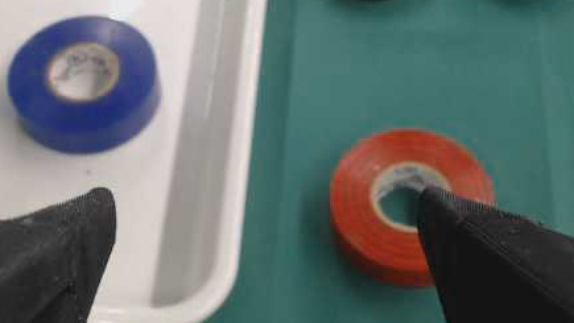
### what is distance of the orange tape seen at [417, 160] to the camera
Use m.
Approx. 0.396m

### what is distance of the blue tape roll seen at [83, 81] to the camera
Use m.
Approx. 0.440m

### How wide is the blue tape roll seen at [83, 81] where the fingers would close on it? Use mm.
Approx. 73mm

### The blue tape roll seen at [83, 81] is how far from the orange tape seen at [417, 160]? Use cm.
Approx. 17.7cm

